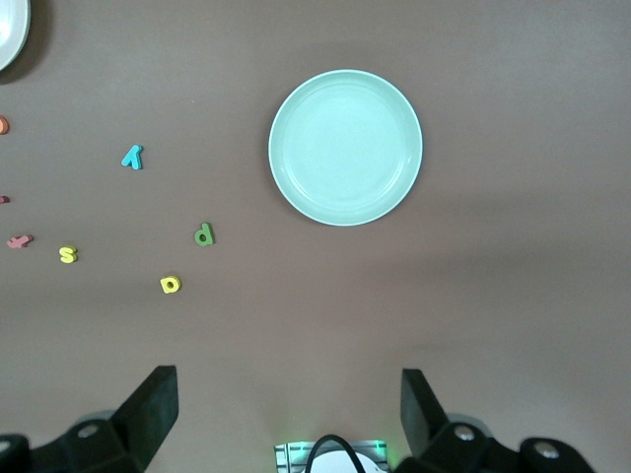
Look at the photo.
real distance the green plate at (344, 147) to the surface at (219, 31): 8.4 inches
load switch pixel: no load switch in view
